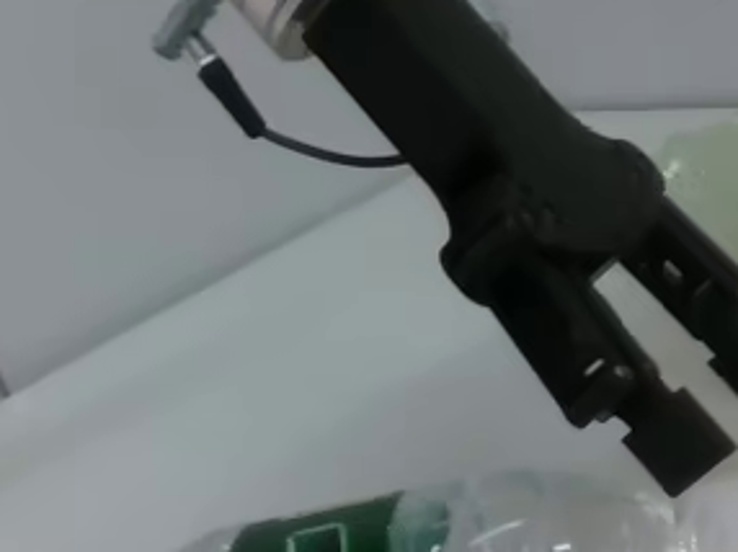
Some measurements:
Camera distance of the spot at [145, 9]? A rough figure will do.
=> Around 963 mm
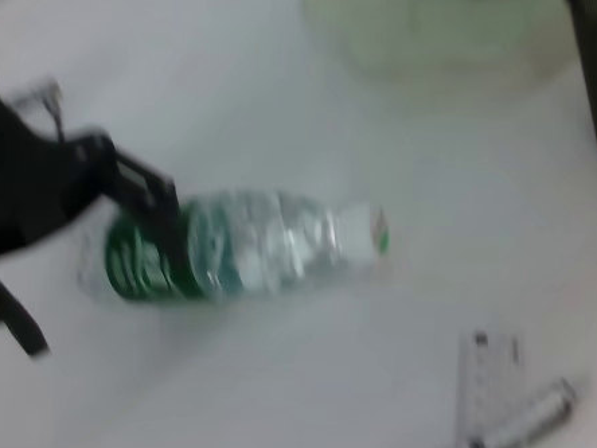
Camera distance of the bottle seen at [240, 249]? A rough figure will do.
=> Around 433 mm
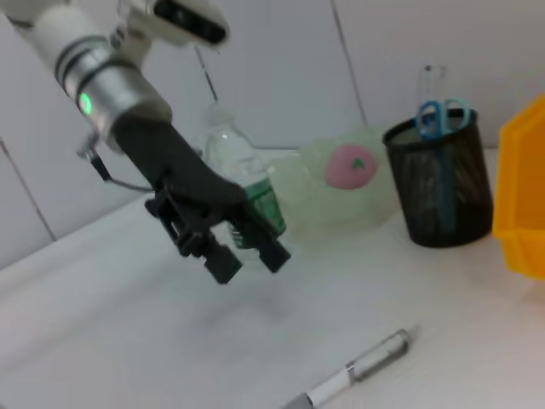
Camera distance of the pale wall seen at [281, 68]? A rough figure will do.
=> Around 873 mm
